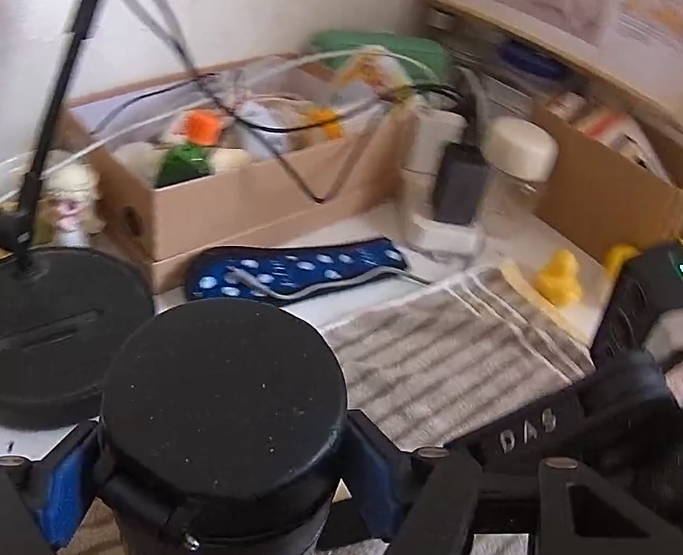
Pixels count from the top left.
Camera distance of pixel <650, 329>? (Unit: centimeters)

It's about 22.3 centimeters away.

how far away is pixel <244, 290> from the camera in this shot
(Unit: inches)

Maybe 17.6 inches.

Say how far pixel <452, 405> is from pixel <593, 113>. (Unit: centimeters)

Straight line: 36.7 centimeters.

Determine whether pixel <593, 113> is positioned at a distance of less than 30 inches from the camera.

yes

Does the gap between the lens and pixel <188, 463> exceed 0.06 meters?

yes

